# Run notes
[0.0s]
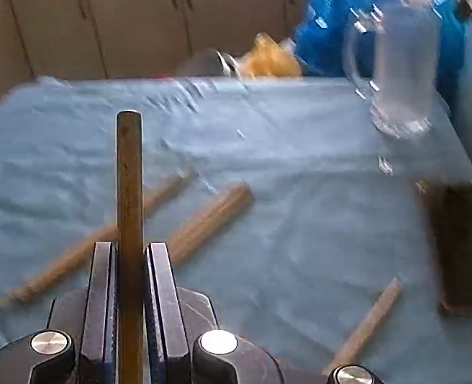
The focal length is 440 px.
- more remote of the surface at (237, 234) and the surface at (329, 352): The surface at (237, 234)
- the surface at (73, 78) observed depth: 1704 millimeters
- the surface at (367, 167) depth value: 482 millimeters
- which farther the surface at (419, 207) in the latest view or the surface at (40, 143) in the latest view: The surface at (40, 143) in the latest view
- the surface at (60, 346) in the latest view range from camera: 76 millimeters
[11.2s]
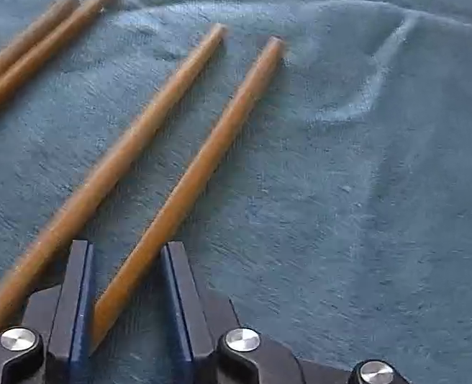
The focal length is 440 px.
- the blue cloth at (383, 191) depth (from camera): 156 millimeters
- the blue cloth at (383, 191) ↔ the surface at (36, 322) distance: 122 millimeters
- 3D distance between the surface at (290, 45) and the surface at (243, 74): 28 millimeters
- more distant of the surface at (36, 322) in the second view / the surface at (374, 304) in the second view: The surface at (374, 304) in the second view
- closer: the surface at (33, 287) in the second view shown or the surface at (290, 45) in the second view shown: The surface at (33, 287) in the second view shown
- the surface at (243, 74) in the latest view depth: 162 millimeters
